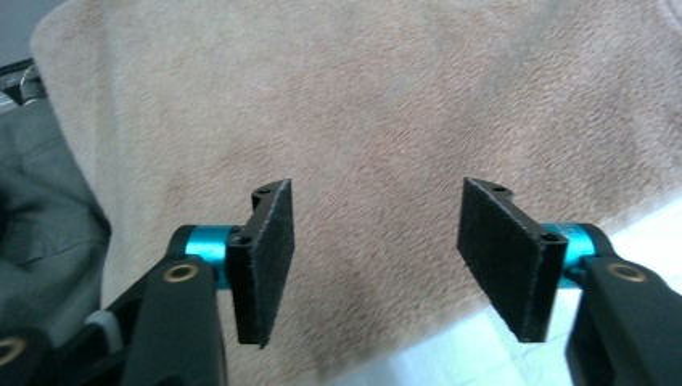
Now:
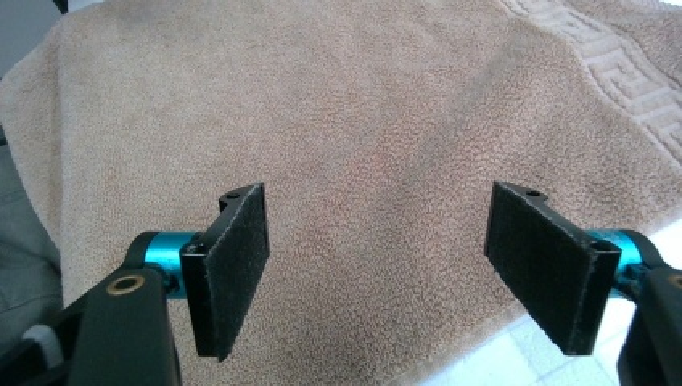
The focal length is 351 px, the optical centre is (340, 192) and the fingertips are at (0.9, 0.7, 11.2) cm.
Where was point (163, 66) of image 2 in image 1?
[209, 9]
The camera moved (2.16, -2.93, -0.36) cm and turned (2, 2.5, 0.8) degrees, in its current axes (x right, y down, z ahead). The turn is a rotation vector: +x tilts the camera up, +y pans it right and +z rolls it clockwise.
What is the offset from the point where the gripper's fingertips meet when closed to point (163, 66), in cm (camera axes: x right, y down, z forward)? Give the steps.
Same point in image 1: (209, 9)
Lens distortion: small
Without the rotation = (209, 9) rotated by (-2, -2.5, -0.8) degrees = (191, 23)
Parallax in y = 23 - 66 = -43 px
Pixels from centre = 23 - 192 = -169 px
Depth = (focal length × move down - pixels from centre × move ahead) / parallax = (351 × (-2.93) - (-169) × (-0.36)) / (-43) = (-1028.43 - 60.84) / (-43) = -1089.27 / (-43) = 25.3 cm
Right of the camera ≈ -12.9 cm
Down from the camera ≈ -9.2 cm
Offset = (right, down, depth) - fingertips = (-12.9, -9.2, 25.3) - (0.9, 0.7, 11.2) = (-13.8, -9.9, 14.1) cm
If I closed now, would that point be between the fingertips? no
